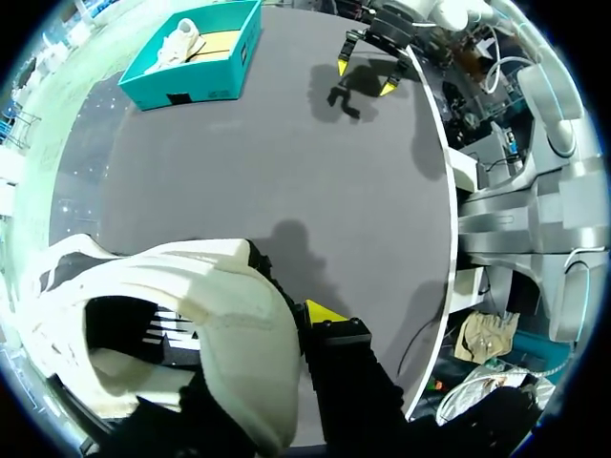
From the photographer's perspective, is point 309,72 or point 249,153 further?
point 309,72

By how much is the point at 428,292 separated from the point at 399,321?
0.114m

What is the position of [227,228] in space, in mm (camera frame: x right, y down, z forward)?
(-142, 0, 388)

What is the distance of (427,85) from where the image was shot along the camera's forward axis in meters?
0.522

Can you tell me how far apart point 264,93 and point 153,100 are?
0.300m

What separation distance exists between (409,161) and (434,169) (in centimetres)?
10.4

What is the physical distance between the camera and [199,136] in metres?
0.387

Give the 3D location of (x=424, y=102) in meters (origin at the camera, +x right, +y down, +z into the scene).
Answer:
(0.431, -0.433, 0.494)

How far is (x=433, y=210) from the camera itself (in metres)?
0.461

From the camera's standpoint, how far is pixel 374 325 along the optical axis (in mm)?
418

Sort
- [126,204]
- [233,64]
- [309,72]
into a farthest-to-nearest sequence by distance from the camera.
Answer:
[309,72]
[126,204]
[233,64]

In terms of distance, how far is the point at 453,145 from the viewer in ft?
4.208

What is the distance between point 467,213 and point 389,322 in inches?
24.45

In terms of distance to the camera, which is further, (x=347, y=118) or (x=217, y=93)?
(x=347, y=118)

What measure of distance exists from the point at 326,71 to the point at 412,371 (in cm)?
92.9

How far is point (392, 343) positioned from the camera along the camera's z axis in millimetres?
422

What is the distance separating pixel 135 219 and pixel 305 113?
0.477 m

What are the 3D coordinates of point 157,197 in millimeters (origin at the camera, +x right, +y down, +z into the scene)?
(-316, -68, 367)

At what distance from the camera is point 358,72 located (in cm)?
46.0

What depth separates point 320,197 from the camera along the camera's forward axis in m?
0.417

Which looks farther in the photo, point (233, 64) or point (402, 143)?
point (402, 143)

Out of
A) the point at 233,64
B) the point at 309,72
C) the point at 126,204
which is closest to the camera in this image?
the point at 233,64

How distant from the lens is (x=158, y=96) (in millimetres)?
328
